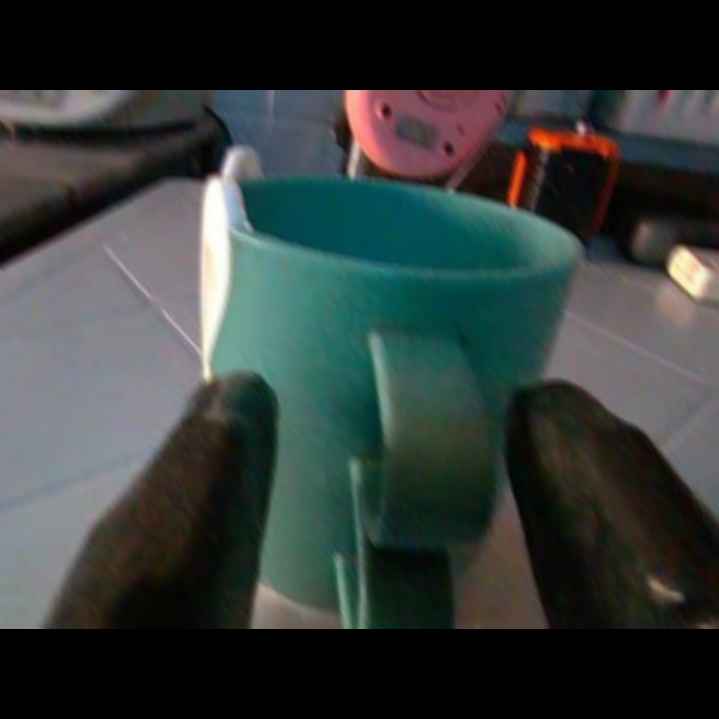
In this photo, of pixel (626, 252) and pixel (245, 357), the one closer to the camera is pixel (245, 357).
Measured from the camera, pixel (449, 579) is 10 cm away.
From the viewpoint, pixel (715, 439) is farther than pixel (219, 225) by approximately 14 cm.
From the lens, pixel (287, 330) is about 12 cm away.
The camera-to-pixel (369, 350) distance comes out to 11 cm.
